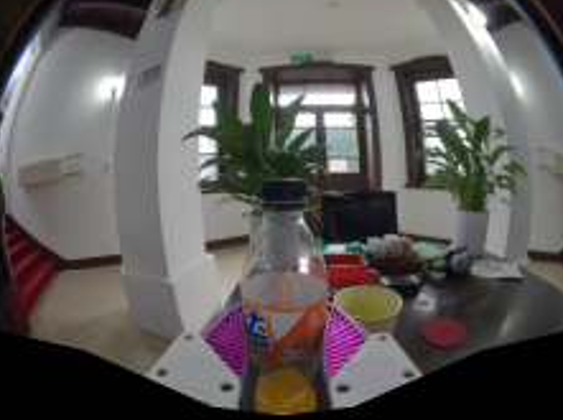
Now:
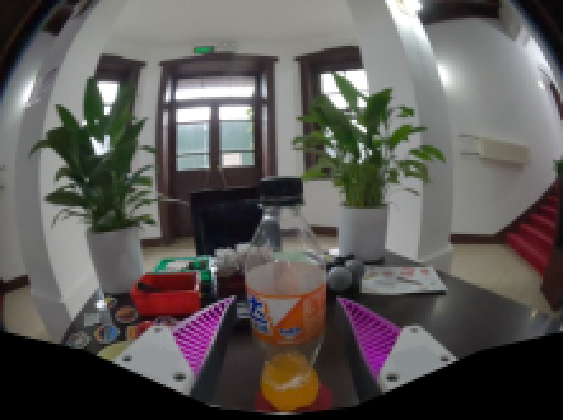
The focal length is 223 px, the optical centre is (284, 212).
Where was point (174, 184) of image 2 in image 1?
hidden
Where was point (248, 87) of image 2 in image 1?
[348, 95]
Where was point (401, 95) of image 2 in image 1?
[490, 111]
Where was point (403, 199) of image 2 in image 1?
[498, 208]
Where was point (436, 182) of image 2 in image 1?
[520, 194]
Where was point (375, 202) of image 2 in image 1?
[480, 208]
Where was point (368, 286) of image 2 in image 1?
[475, 272]
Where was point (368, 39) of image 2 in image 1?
[455, 54]
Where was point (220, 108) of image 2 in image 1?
[324, 115]
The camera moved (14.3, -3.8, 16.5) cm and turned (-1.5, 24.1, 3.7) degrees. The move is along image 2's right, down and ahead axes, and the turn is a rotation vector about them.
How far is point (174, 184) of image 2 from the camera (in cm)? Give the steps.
Match in image 1: hidden, so can't triangulate
Depth ≈ 325.2 cm
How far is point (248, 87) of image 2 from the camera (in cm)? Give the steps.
Match in image 1: (348, 95)
Lens distortion: too large to triangulate
Depth ≈ 328.8 cm
